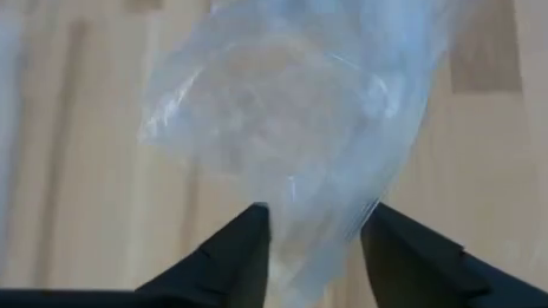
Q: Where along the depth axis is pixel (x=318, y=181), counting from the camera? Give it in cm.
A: 25.9
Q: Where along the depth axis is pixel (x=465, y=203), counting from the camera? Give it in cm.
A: 24.1
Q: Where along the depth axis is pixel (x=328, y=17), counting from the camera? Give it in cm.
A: 28.3
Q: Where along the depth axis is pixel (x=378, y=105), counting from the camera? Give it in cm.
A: 26.4
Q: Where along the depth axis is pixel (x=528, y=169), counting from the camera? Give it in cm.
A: 23.9
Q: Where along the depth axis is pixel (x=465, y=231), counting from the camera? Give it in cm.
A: 23.7
